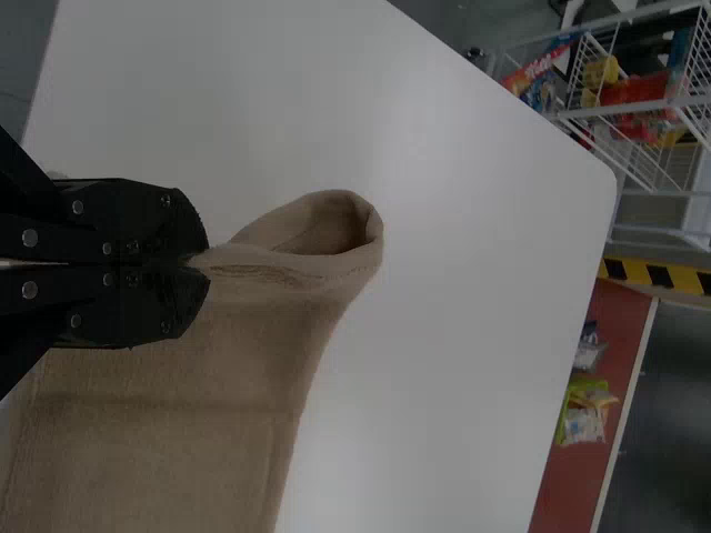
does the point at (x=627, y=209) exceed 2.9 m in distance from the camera No
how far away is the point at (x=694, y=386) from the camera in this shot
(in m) About 3.31 m.
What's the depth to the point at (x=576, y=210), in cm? The point at (x=576, y=210) sits about 51 cm away.
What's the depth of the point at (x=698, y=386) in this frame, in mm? 3363 mm from the camera.
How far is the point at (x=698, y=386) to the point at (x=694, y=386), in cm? The distance is about 8 cm.
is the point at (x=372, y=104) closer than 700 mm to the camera Yes
